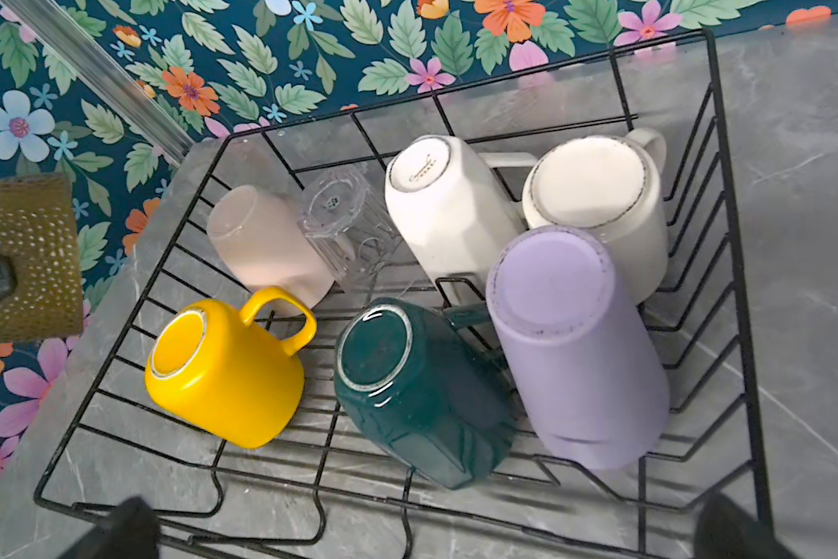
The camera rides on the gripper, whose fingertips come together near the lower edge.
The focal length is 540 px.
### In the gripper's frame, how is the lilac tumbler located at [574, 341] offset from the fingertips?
70 mm right, 61 mm down and 125 mm forward.

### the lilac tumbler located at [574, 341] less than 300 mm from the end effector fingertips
Yes.

